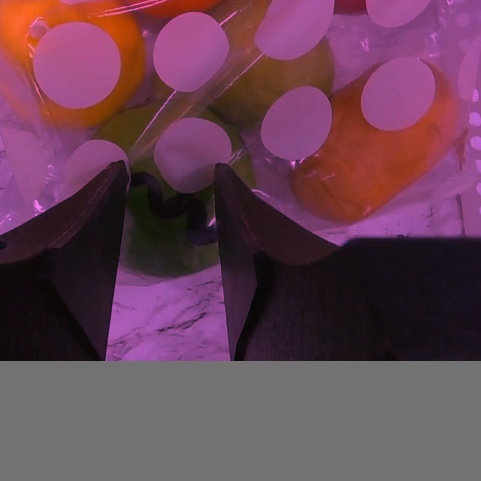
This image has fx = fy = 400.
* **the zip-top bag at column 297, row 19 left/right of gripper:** right
